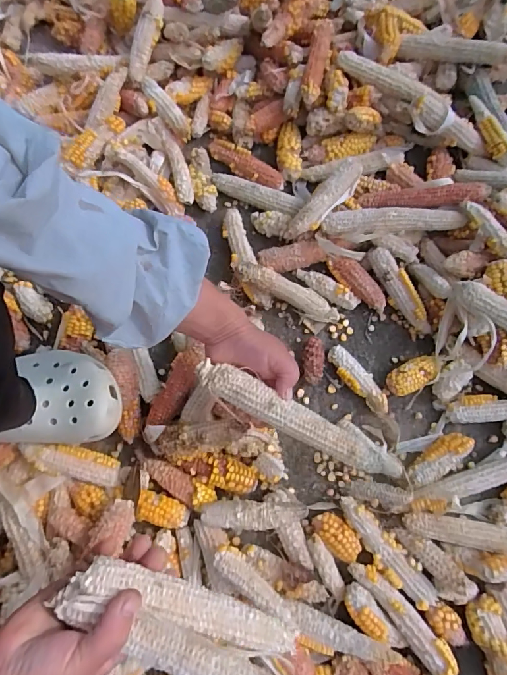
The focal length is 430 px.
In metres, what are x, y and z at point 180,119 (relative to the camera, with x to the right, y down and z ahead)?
(-0.104, -0.311, 0.605)

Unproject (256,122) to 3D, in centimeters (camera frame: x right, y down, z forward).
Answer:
(0.5, -31.0, 61.1)

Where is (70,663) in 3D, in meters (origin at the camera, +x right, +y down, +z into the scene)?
(-0.122, 0.217, 0.293)

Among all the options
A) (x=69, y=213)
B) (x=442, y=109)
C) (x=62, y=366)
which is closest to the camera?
(x=69, y=213)

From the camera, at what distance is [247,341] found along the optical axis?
432mm

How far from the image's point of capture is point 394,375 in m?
0.571

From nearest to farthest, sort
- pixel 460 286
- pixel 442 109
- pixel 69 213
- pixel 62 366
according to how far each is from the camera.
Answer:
pixel 69 213 < pixel 62 366 < pixel 460 286 < pixel 442 109

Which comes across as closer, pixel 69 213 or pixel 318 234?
pixel 69 213

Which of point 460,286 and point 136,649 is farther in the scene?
point 460,286

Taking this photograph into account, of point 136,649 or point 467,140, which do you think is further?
point 467,140

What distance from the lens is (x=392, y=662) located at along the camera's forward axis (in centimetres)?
48.4

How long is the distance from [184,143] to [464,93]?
47.5cm

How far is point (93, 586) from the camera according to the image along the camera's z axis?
0.317 m

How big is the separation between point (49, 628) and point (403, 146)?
0.732m

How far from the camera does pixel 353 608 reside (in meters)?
0.502

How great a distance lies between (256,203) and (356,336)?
0.244 metres

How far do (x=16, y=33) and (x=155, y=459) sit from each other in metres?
0.698

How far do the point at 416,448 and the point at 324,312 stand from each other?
21.6cm

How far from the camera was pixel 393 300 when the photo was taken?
0.597m

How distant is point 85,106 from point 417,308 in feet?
1.873

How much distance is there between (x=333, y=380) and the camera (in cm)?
58.5

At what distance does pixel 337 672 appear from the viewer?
489mm

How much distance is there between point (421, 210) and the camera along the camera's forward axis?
59.7 cm
